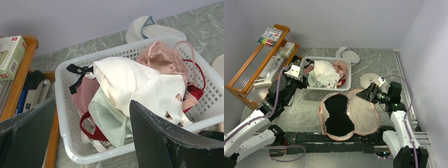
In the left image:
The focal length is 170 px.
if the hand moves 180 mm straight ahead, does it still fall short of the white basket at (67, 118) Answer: no
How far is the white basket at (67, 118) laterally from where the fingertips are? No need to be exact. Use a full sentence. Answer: Measured sideways from the fingers, the position of the white basket at (67, 118) is 6 cm left.
